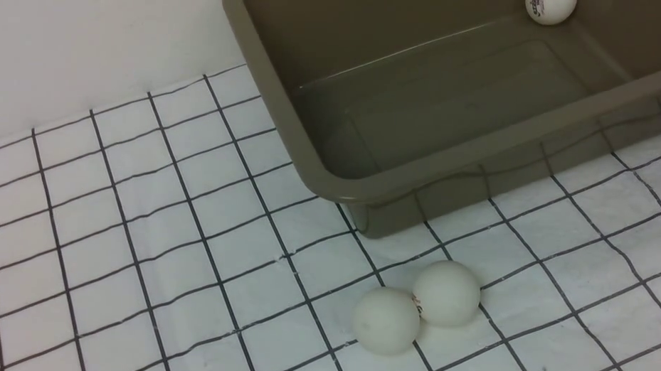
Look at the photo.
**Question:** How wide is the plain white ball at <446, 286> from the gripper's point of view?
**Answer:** Something like 39 mm.

